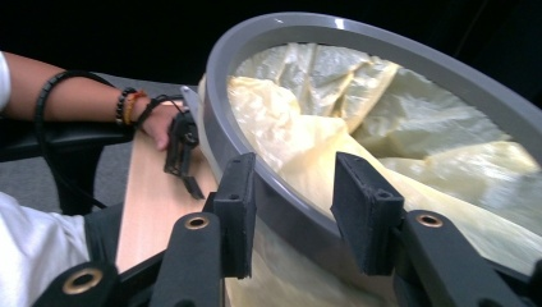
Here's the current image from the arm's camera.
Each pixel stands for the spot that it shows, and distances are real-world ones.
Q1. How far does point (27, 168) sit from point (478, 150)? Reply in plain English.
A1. Measured in 3D, the distance from point (478, 150) to point (27, 168) is 142.2 cm.

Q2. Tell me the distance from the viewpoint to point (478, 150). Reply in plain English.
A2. From the viewpoint of this photo, point (478, 150) is 22.3 cm away.

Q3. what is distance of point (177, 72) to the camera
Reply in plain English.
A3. From the viewpoint of this photo, point (177, 72) is 133.7 cm away.

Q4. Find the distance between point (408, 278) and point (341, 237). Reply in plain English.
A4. Point (408, 278) and point (341, 237) are 2.8 cm apart.

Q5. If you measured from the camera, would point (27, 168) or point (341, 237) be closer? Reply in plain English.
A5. The nearer to the camera, of point (27, 168) and point (341, 237), is point (341, 237).

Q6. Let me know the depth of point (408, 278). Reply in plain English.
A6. Point (408, 278) lies at roughly 6.8 cm from the camera.

